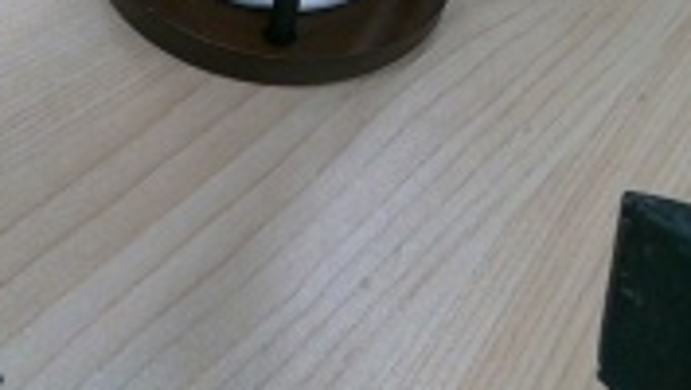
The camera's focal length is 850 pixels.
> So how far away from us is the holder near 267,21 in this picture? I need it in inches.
roughly 9 in
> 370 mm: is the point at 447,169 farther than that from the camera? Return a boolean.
false
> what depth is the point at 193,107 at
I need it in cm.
roughly 22 cm
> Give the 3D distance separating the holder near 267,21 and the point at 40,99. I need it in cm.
roughly 6 cm
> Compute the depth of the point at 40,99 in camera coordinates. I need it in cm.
roughly 21 cm
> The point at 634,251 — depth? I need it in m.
roughly 0.10 m
